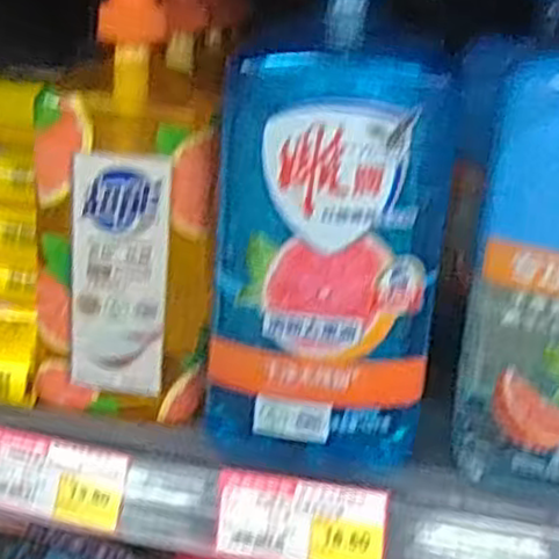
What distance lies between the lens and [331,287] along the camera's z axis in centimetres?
37.5

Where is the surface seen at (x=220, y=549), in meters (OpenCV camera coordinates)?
(-0.029, 0.129, 0.405)

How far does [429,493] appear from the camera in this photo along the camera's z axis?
1.348ft

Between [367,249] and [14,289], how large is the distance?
238 millimetres

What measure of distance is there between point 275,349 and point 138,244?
8.6 centimetres

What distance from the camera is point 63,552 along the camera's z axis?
24.40 inches

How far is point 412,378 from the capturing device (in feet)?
1.32

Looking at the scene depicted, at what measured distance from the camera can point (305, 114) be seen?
0.35 m

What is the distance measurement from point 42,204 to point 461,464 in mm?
250

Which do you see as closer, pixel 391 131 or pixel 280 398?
pixel 391 131

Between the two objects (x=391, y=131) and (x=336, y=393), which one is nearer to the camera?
(x=391, y=131)

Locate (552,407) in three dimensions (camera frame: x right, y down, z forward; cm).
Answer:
(11.9, 5.6, 38.4)

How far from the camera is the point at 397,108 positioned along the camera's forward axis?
35.2cm

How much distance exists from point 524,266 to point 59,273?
224 millimetres

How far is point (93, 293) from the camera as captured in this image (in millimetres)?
413

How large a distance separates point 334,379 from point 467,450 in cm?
9.0

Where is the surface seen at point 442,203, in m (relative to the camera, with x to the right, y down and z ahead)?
(0.072, -0.034, 0.374)

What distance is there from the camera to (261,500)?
40.6cm

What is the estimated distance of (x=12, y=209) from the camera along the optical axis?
1.563 feet

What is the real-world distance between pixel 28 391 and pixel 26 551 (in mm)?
227

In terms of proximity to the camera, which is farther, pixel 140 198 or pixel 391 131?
pixel 140 198
